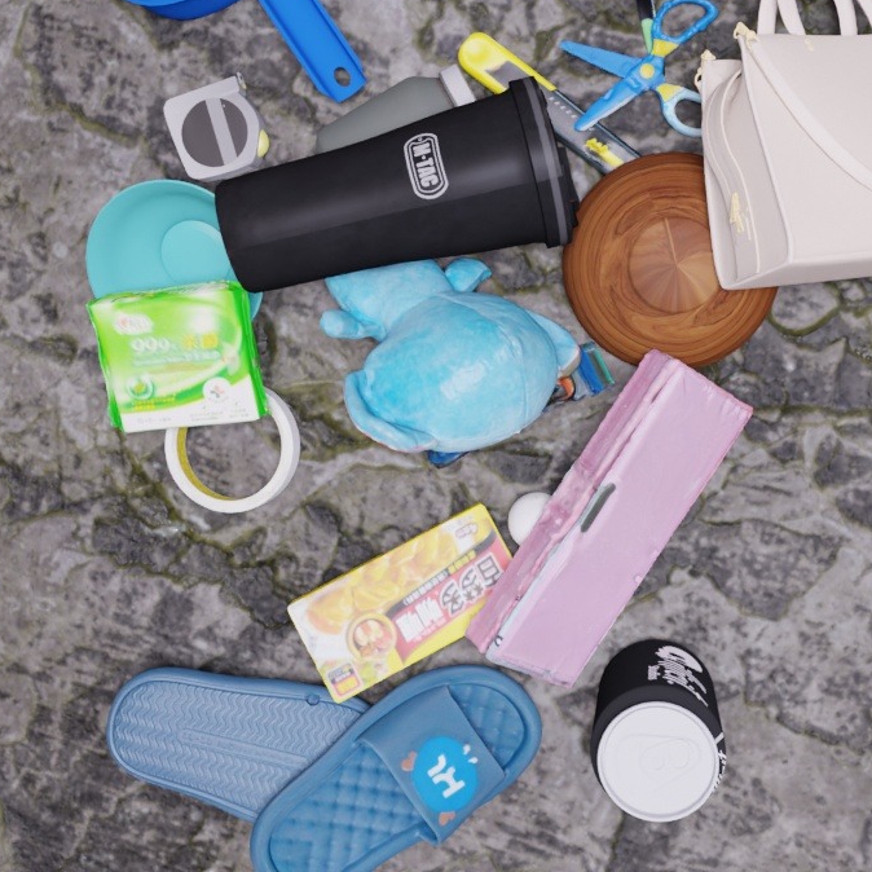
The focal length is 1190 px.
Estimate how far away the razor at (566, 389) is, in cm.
82.1
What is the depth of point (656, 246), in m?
0.738
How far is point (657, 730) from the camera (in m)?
0.715
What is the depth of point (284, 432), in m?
0.834
